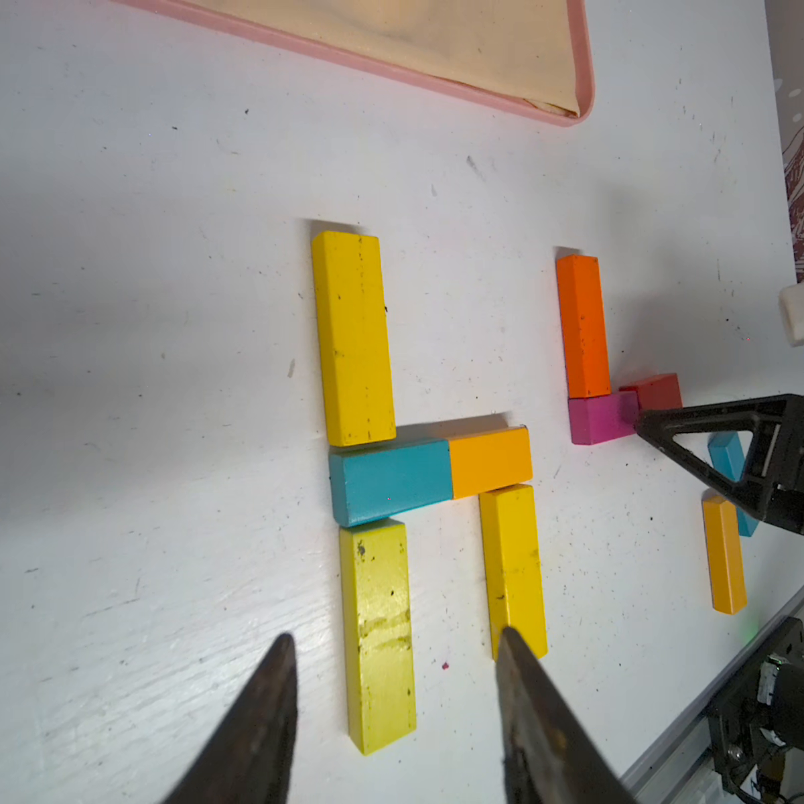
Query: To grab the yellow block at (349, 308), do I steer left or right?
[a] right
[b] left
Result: b
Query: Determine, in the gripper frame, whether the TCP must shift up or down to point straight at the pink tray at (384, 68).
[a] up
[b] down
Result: a
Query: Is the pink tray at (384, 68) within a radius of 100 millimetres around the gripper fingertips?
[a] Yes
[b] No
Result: b
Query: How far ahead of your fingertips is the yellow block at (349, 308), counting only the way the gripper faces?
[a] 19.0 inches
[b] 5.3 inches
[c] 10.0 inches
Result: b
